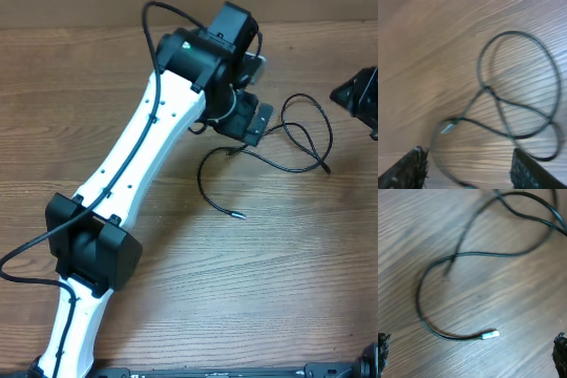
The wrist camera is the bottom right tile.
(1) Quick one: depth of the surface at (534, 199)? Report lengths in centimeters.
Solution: 26.7
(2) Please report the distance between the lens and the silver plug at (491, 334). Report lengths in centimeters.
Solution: 29.0
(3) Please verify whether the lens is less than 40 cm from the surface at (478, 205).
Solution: yes
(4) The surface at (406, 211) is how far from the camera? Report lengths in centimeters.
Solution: 23.6
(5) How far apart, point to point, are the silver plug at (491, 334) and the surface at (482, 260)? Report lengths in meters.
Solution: 0.127
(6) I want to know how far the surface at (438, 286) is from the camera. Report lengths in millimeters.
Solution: 261
